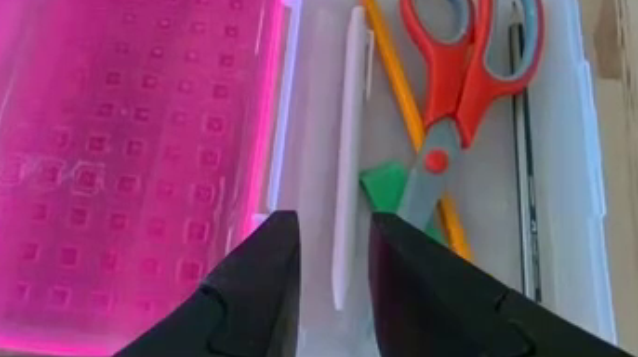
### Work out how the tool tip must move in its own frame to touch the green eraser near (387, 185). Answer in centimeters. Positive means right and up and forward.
(3.3, -5.5, 14.8)

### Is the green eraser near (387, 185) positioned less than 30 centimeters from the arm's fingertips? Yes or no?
yes

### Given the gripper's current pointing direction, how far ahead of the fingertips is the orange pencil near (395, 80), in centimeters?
18.2

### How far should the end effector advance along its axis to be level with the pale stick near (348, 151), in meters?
0.161

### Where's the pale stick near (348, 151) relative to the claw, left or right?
right

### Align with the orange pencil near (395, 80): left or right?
right

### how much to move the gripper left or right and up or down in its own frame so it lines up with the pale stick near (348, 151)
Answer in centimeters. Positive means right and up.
(1.6, -4.4)

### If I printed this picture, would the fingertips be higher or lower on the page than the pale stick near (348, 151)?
lower

